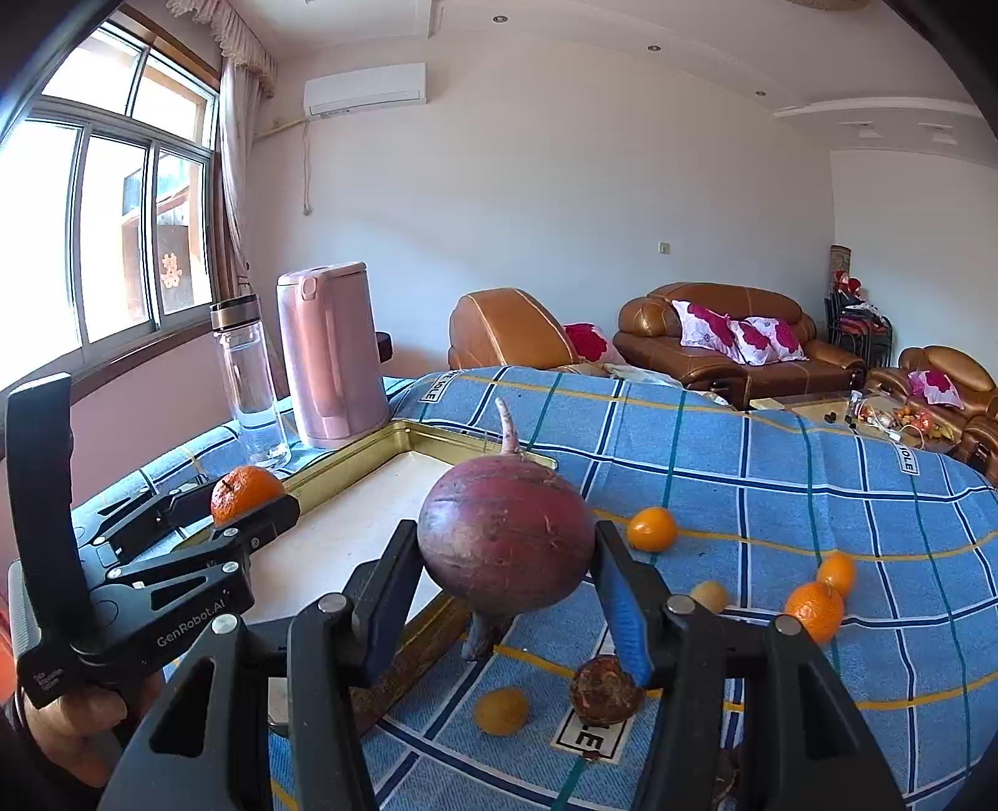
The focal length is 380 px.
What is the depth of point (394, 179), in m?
2.00
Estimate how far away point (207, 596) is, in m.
0.10
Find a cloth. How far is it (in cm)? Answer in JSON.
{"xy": [767, 491], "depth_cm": 30.7}
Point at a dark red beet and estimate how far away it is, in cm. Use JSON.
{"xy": [504, 528], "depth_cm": 9.3}
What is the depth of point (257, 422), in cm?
39.2
